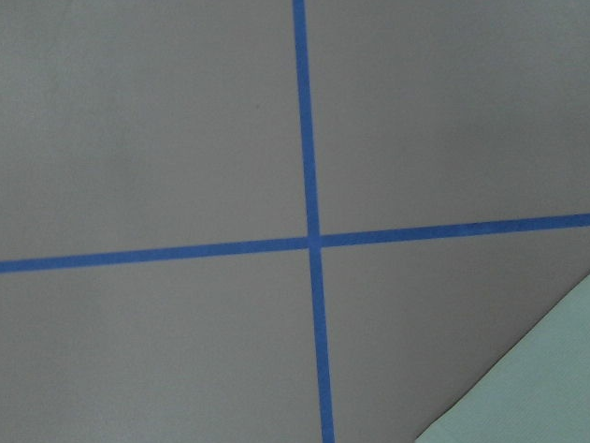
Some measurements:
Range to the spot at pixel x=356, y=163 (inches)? Roughly 13.9 inches
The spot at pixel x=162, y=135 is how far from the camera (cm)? Roughly 36.4 centimeters
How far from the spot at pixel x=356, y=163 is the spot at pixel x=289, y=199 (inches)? Roughly 2.4 inches
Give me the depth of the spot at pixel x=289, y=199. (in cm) Roughly 35.5 centimeters
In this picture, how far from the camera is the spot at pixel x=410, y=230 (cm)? Roughly 34.8 centimeters
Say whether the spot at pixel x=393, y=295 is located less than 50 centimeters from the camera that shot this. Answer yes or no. Yes
